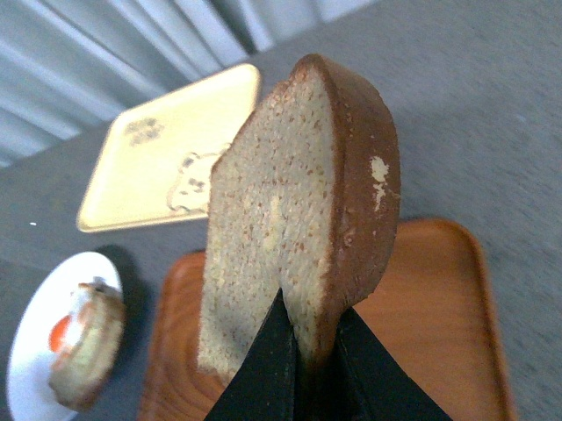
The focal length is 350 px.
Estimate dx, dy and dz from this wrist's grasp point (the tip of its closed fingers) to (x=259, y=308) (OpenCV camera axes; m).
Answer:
(-0.015, 0.009, 0.015)

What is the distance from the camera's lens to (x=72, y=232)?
55.0 cm

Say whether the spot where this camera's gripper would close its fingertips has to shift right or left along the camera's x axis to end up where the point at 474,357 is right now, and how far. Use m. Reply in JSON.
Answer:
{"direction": "right", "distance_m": 0.116}

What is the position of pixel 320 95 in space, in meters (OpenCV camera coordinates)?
(0.010, -0.030, 0.087)

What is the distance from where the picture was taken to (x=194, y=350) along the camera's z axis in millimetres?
335

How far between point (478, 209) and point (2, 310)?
68.8 centimetres

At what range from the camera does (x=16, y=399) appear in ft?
1.340

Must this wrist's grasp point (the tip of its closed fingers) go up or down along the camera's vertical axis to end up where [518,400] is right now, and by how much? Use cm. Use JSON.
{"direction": "down", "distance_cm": 8.7}

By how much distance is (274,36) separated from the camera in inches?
18.61

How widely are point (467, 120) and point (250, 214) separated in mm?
243

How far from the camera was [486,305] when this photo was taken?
229mm

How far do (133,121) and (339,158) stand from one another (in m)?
0.602

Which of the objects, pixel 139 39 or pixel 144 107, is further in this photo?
pixel 144 107

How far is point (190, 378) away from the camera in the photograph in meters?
0.324

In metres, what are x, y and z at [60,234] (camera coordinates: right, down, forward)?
(-0.363, 0.033, 0.570)

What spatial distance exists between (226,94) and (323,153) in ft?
1.441

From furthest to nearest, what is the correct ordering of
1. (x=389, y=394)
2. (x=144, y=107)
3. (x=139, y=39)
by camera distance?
(x=144, y=107) → (x=139, y=39) → (x=389, y=394)

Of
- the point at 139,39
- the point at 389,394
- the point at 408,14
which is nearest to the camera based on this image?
the point at 389,394

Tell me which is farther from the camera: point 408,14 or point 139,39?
point 139,39

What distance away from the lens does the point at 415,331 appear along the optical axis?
0.799 feet

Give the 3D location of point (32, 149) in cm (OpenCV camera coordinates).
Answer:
(-55.4, -14.5, 77.0)

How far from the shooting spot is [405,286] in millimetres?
259

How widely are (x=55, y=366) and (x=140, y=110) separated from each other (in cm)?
41.1

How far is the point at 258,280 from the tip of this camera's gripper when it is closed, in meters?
0.024

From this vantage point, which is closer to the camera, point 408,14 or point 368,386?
point 368,386

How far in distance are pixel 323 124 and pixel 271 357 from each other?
53 mm

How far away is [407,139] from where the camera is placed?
0.312 metres
